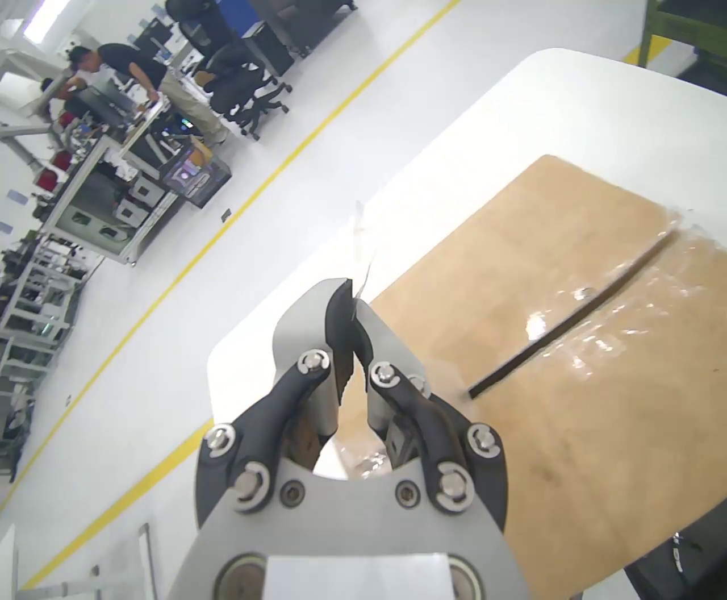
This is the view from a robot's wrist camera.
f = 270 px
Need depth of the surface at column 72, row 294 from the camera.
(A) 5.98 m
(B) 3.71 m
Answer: B
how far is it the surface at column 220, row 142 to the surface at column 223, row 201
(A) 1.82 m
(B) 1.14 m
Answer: B
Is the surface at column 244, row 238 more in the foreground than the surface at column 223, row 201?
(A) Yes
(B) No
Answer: A
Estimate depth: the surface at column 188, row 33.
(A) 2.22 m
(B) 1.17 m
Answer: A
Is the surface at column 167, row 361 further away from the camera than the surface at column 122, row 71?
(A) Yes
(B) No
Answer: B
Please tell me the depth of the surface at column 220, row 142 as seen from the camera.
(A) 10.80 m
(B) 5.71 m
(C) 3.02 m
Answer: C
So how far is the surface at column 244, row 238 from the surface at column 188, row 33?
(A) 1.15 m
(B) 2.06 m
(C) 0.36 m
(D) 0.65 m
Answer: B
